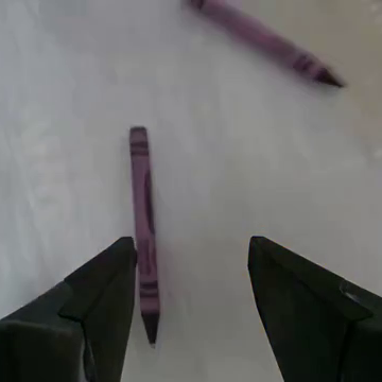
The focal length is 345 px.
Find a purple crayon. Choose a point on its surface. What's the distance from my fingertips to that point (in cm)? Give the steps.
Where the fingertips would meet: at (192, 254), depth ≈ 11.0 cm
Purple crayon: at (140, 212), depth ≈ 14.5 cm
Forward = object depth - fingertip depth = 14.5 - 11.0 = 3.5 cm
Right of the fingertips ≈ -1.9 cm
Down from the fingertips ≈ -1.1 cm
Distance = √(forward² + right² + down²) = √(3.5² + (-1.9)² + (-1.1)²) = 4.1 cm
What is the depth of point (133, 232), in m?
0.144
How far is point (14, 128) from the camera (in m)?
0.156
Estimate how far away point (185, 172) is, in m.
0.151
